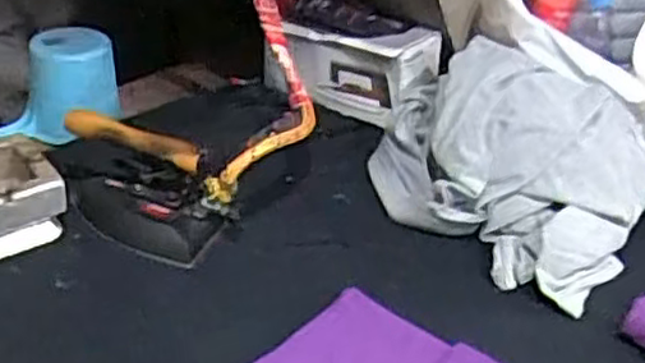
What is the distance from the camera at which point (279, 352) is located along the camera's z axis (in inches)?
32.93

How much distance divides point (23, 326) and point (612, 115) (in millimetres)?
722

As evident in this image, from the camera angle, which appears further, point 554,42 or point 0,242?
point 554,42

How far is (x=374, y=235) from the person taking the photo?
1021mm

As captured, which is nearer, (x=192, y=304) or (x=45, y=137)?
(x=192, y=304)

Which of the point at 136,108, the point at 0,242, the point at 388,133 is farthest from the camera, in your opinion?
the point at 136,108

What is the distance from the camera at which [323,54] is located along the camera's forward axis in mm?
1199

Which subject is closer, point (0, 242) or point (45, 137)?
point (0, 242)

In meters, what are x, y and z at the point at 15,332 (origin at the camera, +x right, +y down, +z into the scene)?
(-0.324, 0.160, 0.896)

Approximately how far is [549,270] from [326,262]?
0.811 feet

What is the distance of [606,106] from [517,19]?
164 mm

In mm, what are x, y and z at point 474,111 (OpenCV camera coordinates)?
(178, -82, 1010)

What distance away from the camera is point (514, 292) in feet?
3.09

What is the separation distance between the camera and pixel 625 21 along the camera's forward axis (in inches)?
48.29

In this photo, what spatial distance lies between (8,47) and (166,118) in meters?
0.50

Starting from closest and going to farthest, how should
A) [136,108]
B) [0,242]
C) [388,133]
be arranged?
[0,242], [388,133], [136,108]

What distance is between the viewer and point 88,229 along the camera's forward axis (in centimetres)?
97.0

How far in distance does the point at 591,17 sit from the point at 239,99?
0.51 m

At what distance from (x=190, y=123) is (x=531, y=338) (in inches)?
22.47

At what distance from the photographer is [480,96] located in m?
1.02

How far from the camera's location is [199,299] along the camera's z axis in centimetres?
95.9

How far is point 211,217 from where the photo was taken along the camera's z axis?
971mm

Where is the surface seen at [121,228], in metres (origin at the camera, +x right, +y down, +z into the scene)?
(-0.228, 0.053, 0.968)
